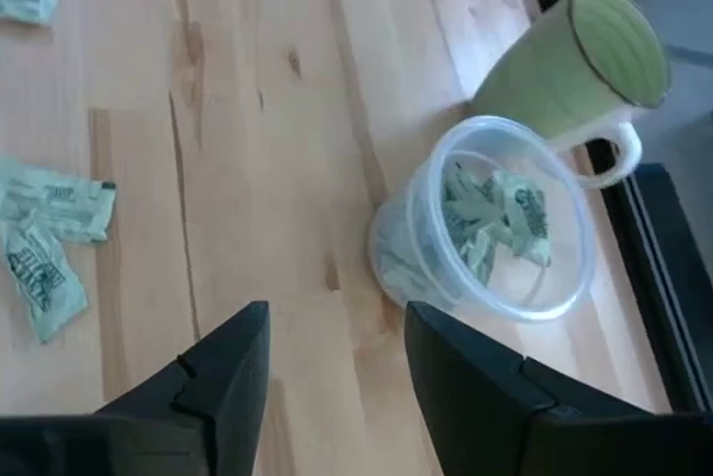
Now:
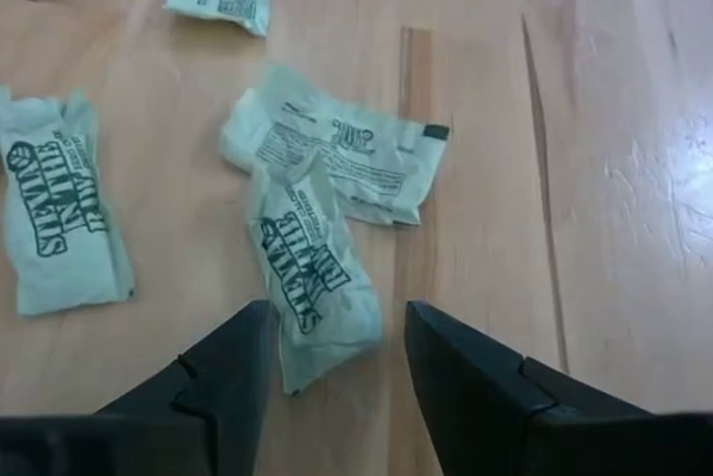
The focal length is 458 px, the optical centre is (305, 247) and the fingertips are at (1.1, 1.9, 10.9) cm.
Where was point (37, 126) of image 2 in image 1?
out of view
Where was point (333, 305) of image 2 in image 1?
[58, 294]
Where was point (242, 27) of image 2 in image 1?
out of view
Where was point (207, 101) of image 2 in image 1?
out of view
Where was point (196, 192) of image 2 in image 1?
out of view
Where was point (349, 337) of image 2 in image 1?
[68, 308]
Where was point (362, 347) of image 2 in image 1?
[77, 312]
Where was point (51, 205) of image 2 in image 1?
out of view
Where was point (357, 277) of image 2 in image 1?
[70, 276]
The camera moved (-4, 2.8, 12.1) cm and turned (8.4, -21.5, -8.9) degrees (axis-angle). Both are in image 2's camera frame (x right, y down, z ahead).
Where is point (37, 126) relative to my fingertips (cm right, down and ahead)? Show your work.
In image 1: out of view, so can't triangulate
Depth by eye ≈ 11.5 cm
Right of the camera = (x - centre x) × depth / focal length = (37 - 305) × 11.5 / 458 = -6.7 cm
Down from the camera = (y - centre y) × depth / focal length = (126 - 247) × 11.5 / 458 = -3.0 cm
From the fingertips = (right, down, depth) - fingertips = (-6.7, -3.0, 11.5) - (1.1, 1.9, 10.9) = (-7.8, -4.9, 0.6) cm
Would closing now pinch that exact spot? no
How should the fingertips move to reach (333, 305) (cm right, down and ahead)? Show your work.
In image 1: (58, 294)
Lens distortion: small
Without the rotation = (58, 294) rotated by (-8.4, 21.5, 8.9) degrees = (239, 331)
Parallax in x = 239 - 333 = -94 px
Pixels from centre = 239 - 305 = -66 px
Depth = (focal length × move right - pixels from centre × move ahead) / parallax = (458 × (-4) - (-66) × 12.1) / (-94) = (-1832 - (-798.6)) / (-94) = -1033.4 / (-94) = 11.0 cm
Right of the camera = (x - centre x) × depth / focal length = (333 - 305) × 11.0 / 458 = 0.7 cm
Down from the camera = (y - centre y) × depth / focal length = (305 - 247) × 11.0 / 458 = 1.4 cm
From the fingertips = (right, down, depth) - fingertips = (0.7, 1.4, 11.0) - (1.1, 1.9, 10.9) = (-0.4, -0.5, 0.1) cm
Would closing now pinch that exact spot? yes
